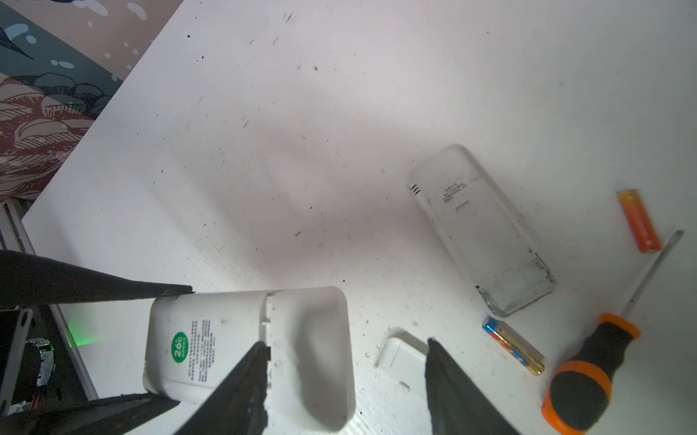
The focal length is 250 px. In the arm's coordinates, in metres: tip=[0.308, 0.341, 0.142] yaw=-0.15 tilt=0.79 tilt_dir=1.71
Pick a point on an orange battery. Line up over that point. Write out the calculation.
Orange battery: pixel (630, 200)
Going straight down, the gripper lands at: (350, 348)
Error right in the image ≈ 0.182 m
Error up in the image ≈ 0.080 m
Image right, in the arm's axes = (cos(yaw), sin(yaw)) = (cos(-0.15), sin(-0.15)) = (0.989, -0.149)
Image up, in the arm's axes = (-sin(yaw), cos(yaw)) = (0.149, 0.989)
Move = error right · image right + error up · image up = 0.182 · (0.989, -0.149) + 0.080 · (0.149, 0.989) = (0.192, 0.052) m
Target = tip + move = (0.308, 0.341) + (0.192, 0.052) = (0.500, 0.393) m
Distance to move = √(0.192² + 0.052²) = 0.199 m
Lined up before moving (within 0.02 m)? 0.199 ≥ 0.02, so no
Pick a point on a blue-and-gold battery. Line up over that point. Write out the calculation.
Blue-and-gold battery: pixel (492, 327)
Going straight down, the gripper lands at: (350, 348)
Error right in the image ≈ 0.080 m
Error up in the image ≈ -0.003 m
Image right, in the arm's axes = (cos(yaw), sin(yaw)) = (cos(-0.15), sin(-0.15)) = (0.989, -0.149)
Image up, in the arm's axes = (-sin(yaw), cos(yaw)) = (0.149, 0.989)
Move = error right · image right + error up · image up = 0.080 · (0.989, -0.149) + (-0.003) · (0.149, 0.989) = (0.079, -0.015) m
Target = tip + move = (0.308, 0.341) + (0.079, -0.015) = (0.387, 0.326) m
Distance to move = √(0.079² + (-0.015)²) = 0.080 m
Lined up before moving (within 0.02 m)? 0.080 ≥ 0.02, so no
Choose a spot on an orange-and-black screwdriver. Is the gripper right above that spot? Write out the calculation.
Orange-and-black screwdriver: pixel (579, 393)
Going straight down, the gripper lands at: (350, 348)
Error right in the image ≈ 0.122 m
Error up in the image ≈ -0.036 m
Image right, in the arm's axes = (cos(yaw), sin(yaw)) = (cos(-0.15), sin(-0.15)) = (0.989, -0.149)
Image up, in the arm's axes = (-sin(yaw), cos(yaw)) = (0.149, 0.989)
Move = error right · image right + error up · image up = 0.122 · (0.989, -0.149) + (-0.036) · (0.149, 0.989) = (0.115, -0.054) m
Target = tip + move = (0.308, 0.341) + (0.115, -0.054) = (0.423, 0.287) m
Distance to move = √(0.115² + (-0.054)²) = 0.127 m
Lined up (within 0.02 m)? 0.127 ≥ 0.02, so no
